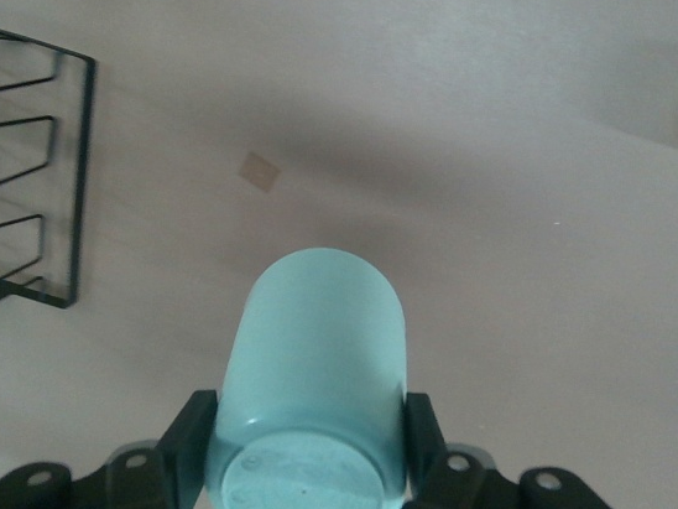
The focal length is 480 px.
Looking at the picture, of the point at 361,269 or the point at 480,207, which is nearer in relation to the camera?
the point at 361,269

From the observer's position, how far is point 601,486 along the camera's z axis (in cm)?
44.6

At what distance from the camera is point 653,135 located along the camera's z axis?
33.7cm

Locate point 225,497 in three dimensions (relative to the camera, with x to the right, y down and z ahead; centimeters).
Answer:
(-3.1, 6.6, 13.2)

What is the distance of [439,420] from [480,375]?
60 mm

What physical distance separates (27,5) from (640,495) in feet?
2.206

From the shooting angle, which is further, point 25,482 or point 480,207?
point 480,207

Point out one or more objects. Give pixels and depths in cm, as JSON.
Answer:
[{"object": "pale green cup", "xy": [311, 399], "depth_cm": 12.9}]

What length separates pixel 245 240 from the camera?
41.0cm

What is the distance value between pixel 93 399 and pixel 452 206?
0.407m

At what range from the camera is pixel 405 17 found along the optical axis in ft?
1.093

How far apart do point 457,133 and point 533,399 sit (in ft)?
0.804

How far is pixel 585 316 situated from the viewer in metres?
0.391

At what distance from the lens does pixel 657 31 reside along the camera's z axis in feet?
1.031

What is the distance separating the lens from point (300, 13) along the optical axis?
0.341 meters

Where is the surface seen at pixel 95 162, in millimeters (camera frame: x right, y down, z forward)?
(-206, -78, 404)

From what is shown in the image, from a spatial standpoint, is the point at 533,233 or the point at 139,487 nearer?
the point at 139,487

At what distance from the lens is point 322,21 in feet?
1.119
